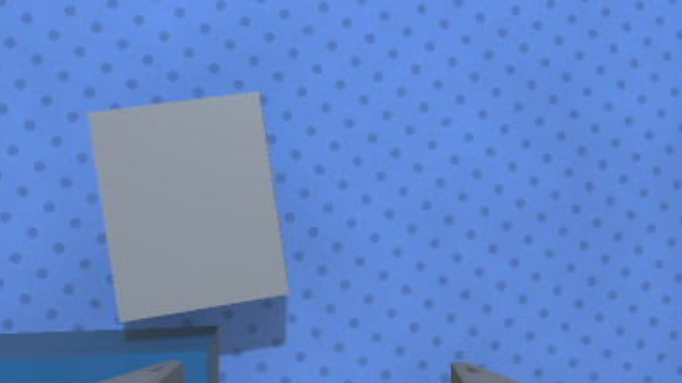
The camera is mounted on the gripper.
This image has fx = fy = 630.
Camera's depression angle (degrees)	84 deg
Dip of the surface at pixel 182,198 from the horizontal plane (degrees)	0 deg
